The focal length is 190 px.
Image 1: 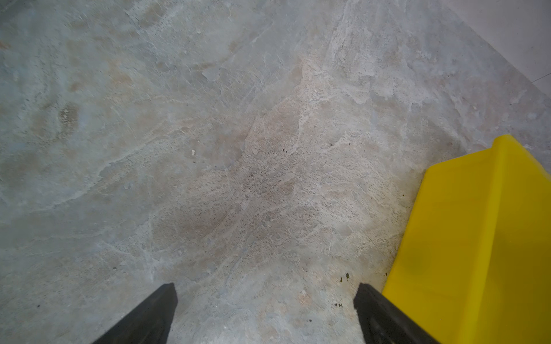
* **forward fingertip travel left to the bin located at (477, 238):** 5.1 centimetres.
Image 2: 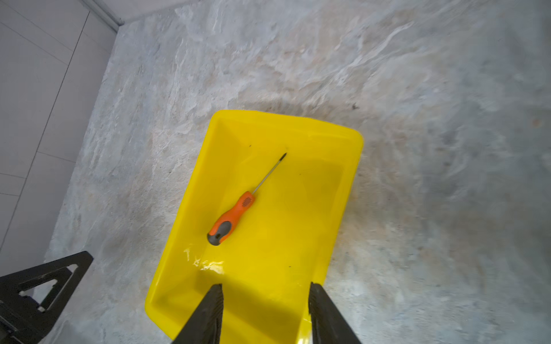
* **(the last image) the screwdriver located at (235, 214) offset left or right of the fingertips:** Left: 4.1 centimetres.
